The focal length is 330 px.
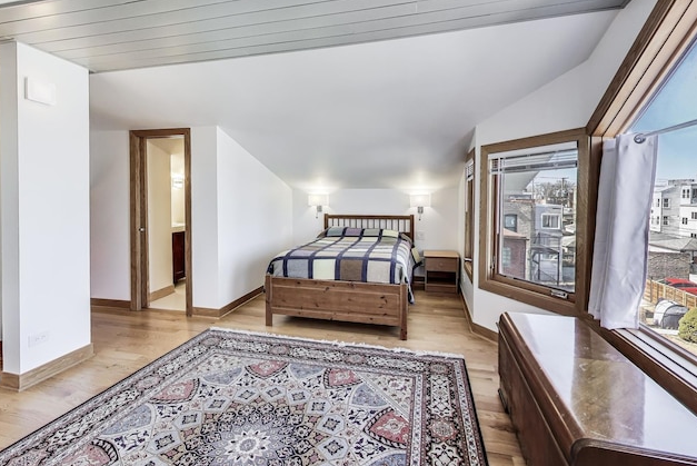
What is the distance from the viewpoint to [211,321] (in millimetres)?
3529

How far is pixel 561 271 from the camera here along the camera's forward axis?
2.48 meters

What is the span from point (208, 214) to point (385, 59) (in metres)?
2.43

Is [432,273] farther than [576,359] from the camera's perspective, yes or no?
Yes

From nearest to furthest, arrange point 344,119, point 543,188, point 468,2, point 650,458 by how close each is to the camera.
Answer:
1. point 650,458
2. point 468,2
3. point 543,188
4. point 344,119

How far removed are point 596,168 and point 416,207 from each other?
10.2 feet

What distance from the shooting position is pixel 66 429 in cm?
179

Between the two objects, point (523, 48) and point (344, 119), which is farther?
point (344, 119)

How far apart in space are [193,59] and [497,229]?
2.94m

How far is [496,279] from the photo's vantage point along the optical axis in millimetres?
3015

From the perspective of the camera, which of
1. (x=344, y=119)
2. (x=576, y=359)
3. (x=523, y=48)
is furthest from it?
(x=344, y=119)

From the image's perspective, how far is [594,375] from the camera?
135cm

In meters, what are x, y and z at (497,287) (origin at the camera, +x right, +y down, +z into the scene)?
(1.33, 0.48, 2.93)

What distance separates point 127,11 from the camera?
191cm

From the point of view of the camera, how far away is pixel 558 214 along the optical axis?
98.9 inches

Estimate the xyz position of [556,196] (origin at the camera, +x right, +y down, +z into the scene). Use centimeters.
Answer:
(160, -28, 253)

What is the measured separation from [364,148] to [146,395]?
119 inches

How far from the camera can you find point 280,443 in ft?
5.52

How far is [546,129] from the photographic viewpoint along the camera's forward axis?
250cm

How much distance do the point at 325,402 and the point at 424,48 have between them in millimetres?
2398

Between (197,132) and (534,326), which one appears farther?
(197,132)

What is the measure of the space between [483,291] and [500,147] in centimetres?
133

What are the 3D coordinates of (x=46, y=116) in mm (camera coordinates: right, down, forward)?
(-2147, -830, 2330)
